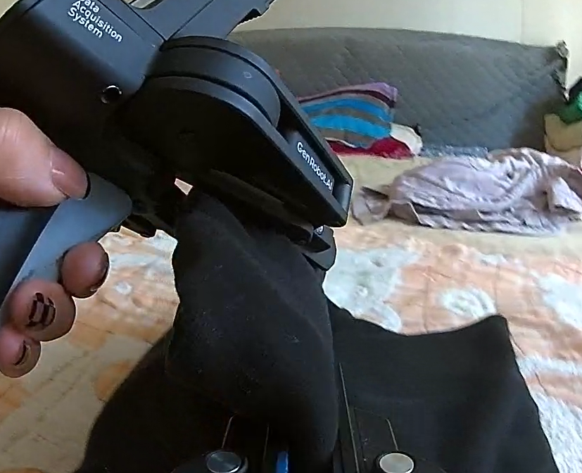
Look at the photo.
Report the point-to-point distance between the black socks at [257, 331] and pixel [128, 333]. Give it in cm. Roughly is fine.
My estimate is 31 centimeters.
Report the depth value at pixel [41, 161]. Give it in cm. Roughly is fine.
Pixel [41, 161] sits about 9 centimeters away.
Tell me the distance from the viewpoint to the black socks at [257, 331]. Give it in cm. Roughly is fine.
Estimated at 9 centimeters.
Estimate, in the real 3D scene, the distance from pixel [382, 231] to pixel [41, 161]. Give it in cm. Roughly is fine.
I'd say 63 centimeters.
Need depth of pixel [340, 139] from the camera. Give it in cm. Roughly is fine.
Somewhere near 179 centimeters.
